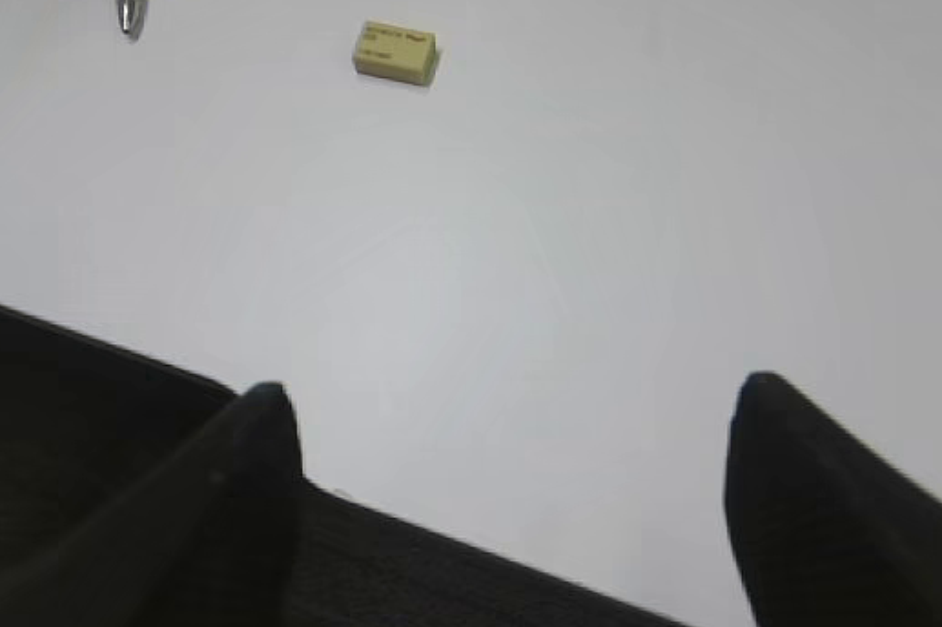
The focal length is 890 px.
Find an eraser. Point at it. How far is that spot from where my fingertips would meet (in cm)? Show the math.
Where the fingertips would meet: pixel (519, 447), depth: about 12.1 cm
Eraser: pixel (389, 51), depth: about 38.1 cm
Forward = object depth - fingertip depth = 38.1 - 12.1 = 26.0 cm
Right of the fingertips: about -5.8 cm
Down from the fingertips: about -11.4 cm
Distance = sqrt(forward^2 + right^2 + down^2) = sqrt(26.0^2 + (-5.8)^2 + (-11.4)^2) = 29.0 cm
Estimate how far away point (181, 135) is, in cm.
37.6
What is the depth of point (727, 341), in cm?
33.5
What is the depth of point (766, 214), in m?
0.359
